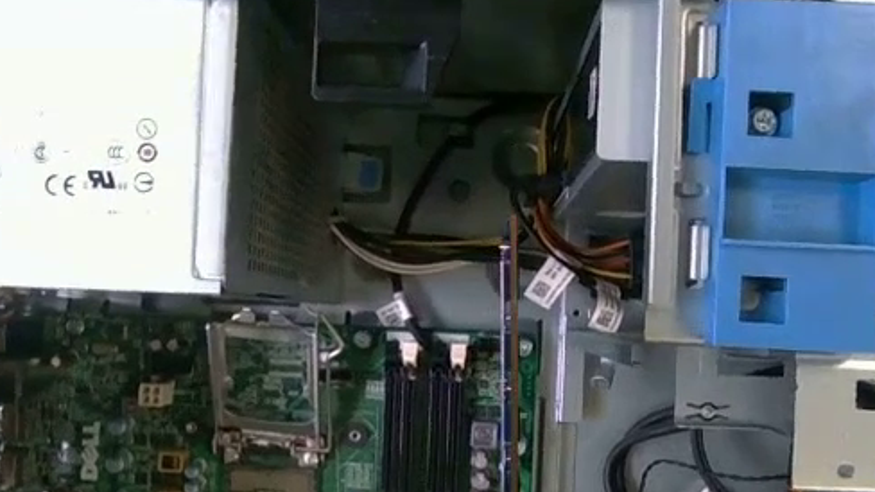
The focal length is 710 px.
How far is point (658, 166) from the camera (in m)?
0.170
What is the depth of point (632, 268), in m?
0.294
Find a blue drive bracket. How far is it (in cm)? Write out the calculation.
Position in the image: (789, 117)
Edges: (778, 349), (792, 0)
Size in the image = √((792 - 778)² + (349 - 0)²) = 349 px
Real size ≈ 8.1 cm
Distance from the camera = focal length · real size / size in the image = 710 · 8.1 / 349 = 16.5 cm
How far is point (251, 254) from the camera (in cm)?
20.0
